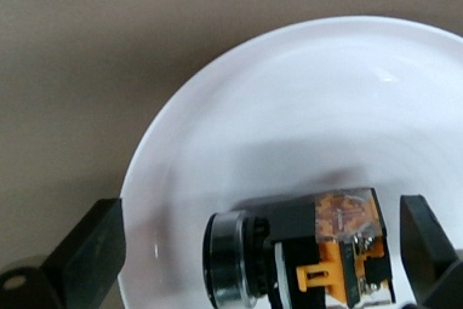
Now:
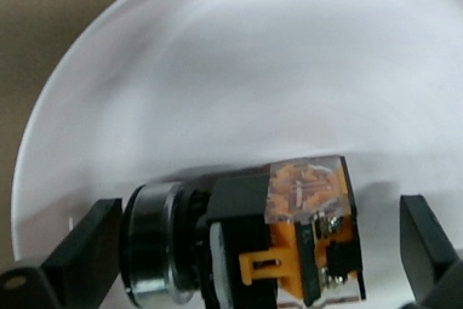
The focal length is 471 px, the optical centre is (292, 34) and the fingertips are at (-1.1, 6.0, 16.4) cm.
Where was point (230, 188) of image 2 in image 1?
[286, 215]
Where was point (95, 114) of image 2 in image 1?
[177, 156]
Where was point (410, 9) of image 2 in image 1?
[421, 68]
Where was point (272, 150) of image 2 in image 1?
[316, 183]
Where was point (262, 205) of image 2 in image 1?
[312, 228]
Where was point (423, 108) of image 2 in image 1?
[435, 145]
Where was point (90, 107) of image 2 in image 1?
[173, 151]
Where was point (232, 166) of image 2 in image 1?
[285, 196]
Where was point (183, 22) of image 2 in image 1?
[244, 83]
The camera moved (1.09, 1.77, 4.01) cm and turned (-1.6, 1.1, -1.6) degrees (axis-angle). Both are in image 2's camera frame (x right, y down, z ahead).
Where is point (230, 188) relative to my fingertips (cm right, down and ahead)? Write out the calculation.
In image 1: (286, 215)
Lens distortion: small
Corrected for the turn = (286, 215) rotated by (1.6, -1.1, 1.6) degrees = (272, 200)
Parallax in x = 272 - 230 = 42 px
Pixels from centre = 272 - 292 = -20 px
Depth = (focal length * move right - pixels from centre * move ahead) / parallax = (471 * 1.09 - (-20) * 4.01) / 42 = (513.39 - (-80.2)) / 42 = 593.59 / 42 = 14.1 cm
Right of the camera = (x - centre x) * depth / focal length = (230 - 292) * 14.1 / 471 = -1.9 cm
Down from the camera = (y - centre y) * depth / focal length = (188 - 34) * 14.1 / 471 = 4.6 cm
From the fingertips = (right, down, depth) - fingertips = (-1.9, 4.6, 14.1) - (-1.1, 6.0, 16.4) = (-0.8, -1.4, -2.3) cm
Between the fingers? maybe
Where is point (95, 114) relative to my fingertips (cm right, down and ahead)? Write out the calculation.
In image 1: (177, 156)
Lens distortion: small
Corrected for the turn = (177, 156) rotated by (1.6, -1.1, 1.6) degrees = (165, 139)
Parallax in x = 165 - 95 = 70 px
Pixels from centre = 165 - 292 = -127 px
Depth = (focal length * move right - pixels from centre * move ahead) / parallax = (471 * 1.09 - (-127) * 4.01) / 70 = (513.39 - (-509.27)) / 70 = 1022.66 / 70 = 14.6 cm
Right of the camera = (x - centre x) * depth / focal length = (95 - 292) * 14.6 / 471 = -6.1 cm
Down from the camera = (y - centre y) * depth / focal length = (114 - 34) * 14.6 / 471 = 2.5 cm
From the fingertips = (right, down, depth) - fingertips = (-6.1, 2.5, 14.6) - (-1.1, 6.0, 16.4) = (-5.0, -3.5, -1.8) cm
Between the fingers? no
